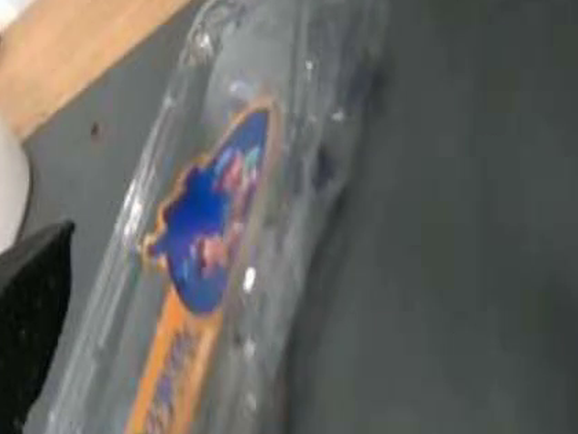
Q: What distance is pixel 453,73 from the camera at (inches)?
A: 10.2 in from the camera.
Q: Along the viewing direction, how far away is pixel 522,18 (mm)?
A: That's 250 mm.
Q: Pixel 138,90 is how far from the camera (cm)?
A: Maybe 42.6 cm.
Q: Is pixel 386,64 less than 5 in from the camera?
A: no
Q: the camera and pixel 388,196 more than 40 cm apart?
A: no
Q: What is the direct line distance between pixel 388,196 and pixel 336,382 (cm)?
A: Best guess: 5.8 cm.
